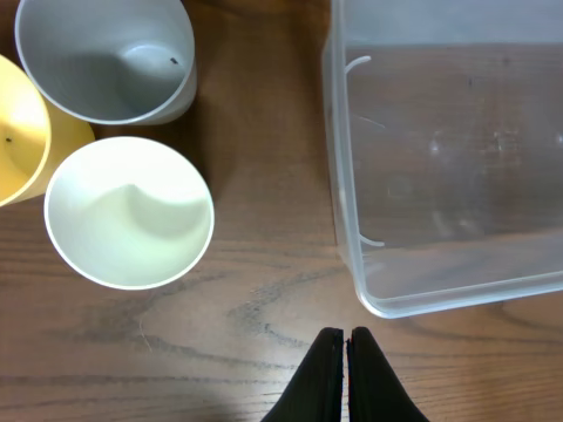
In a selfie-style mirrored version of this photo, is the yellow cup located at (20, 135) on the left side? no
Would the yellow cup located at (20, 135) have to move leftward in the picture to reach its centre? no
